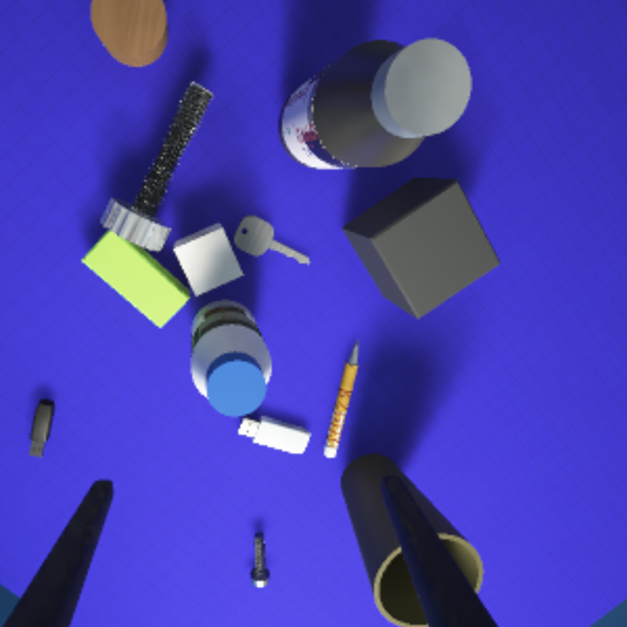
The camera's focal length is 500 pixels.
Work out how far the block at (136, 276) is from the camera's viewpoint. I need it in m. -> 0.288
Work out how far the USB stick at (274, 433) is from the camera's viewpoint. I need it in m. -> 0.353
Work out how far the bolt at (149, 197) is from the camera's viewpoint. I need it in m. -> 0.273
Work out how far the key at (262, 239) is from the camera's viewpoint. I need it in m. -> 0.318
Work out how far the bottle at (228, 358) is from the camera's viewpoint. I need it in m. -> 0.247
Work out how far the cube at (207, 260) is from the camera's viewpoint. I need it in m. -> 0.286
